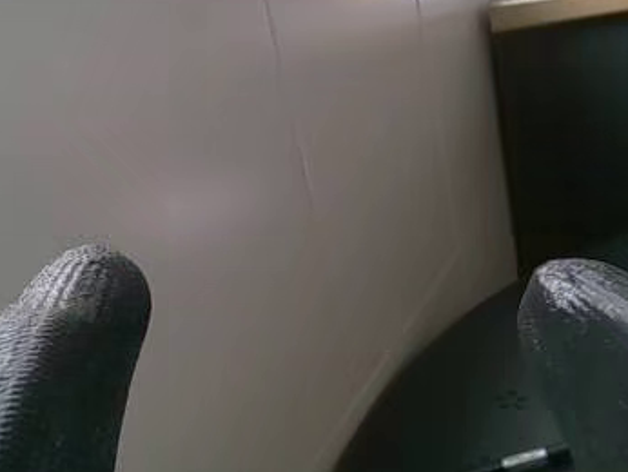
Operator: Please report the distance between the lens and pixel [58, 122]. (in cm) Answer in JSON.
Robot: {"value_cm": 22.6}
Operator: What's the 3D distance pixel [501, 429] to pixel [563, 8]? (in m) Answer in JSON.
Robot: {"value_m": 0.398}
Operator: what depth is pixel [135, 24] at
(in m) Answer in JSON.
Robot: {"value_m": 0.257}
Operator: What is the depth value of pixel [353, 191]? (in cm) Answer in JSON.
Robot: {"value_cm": 40.9}
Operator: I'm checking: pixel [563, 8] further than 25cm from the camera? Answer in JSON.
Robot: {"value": true}
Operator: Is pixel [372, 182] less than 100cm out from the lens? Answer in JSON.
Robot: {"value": true}
